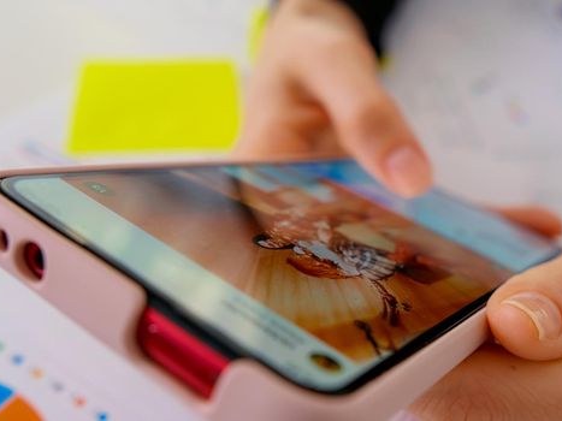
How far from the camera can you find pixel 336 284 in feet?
0.72

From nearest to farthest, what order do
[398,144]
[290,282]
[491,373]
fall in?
[290,282]
[491,373]
[398,144]

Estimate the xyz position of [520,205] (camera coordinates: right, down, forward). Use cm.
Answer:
(16, 0, 45)

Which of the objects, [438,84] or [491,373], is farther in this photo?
[438,84]

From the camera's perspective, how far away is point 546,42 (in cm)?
60

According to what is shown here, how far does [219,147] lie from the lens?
1.49 feet

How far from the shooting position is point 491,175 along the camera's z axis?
47 centimetres

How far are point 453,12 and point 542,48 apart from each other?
89 mm

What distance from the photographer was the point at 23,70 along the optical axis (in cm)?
50

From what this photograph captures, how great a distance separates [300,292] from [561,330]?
117 mm

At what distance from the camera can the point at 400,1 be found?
0.62 meters

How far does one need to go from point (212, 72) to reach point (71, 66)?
0.11 m

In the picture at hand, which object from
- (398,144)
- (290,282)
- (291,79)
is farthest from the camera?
(291,79)

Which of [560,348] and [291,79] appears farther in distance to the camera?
[291,79]

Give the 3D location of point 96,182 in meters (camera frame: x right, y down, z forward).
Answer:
(-0.07, -0.01, 0.24)

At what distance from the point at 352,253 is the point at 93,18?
1.31 ft

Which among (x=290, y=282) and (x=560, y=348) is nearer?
(x=290, y=282)

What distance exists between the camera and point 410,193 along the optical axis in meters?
0.37

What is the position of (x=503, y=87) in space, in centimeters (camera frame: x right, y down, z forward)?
(18, -10, 55)

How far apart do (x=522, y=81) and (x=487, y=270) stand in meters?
0.29

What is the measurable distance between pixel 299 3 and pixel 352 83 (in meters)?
0.15

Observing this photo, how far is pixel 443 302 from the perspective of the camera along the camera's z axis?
0.81 ft

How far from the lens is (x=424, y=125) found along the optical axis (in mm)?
504
